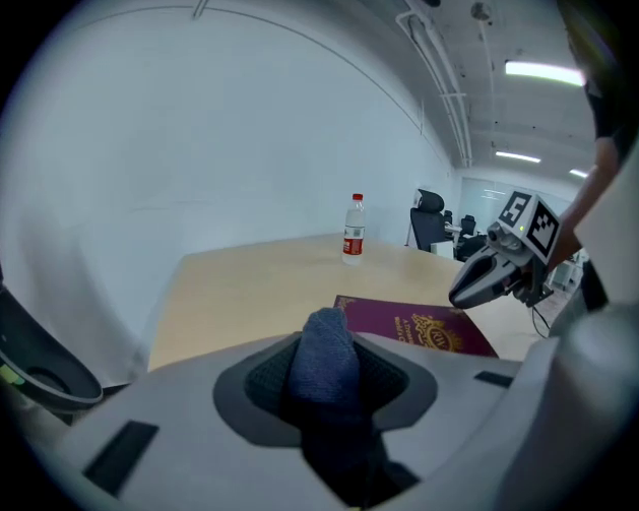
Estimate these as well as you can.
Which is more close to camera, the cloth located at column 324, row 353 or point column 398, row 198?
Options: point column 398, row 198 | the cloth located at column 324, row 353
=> the cloth located at column 324, row 353
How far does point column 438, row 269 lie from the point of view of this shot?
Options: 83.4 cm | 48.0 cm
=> 48.0 cm
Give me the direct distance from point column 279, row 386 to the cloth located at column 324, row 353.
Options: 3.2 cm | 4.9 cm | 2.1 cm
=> 3.2 cm
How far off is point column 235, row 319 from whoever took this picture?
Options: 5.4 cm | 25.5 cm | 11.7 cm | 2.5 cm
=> 25.5 cm
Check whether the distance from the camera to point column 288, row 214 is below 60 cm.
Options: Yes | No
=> No
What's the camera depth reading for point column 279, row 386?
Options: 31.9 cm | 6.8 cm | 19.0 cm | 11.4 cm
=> 6.8 cm
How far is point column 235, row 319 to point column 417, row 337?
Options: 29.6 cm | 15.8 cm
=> 29.6 cm
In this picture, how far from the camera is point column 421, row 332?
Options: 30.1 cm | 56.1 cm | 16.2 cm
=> 16.2 cm
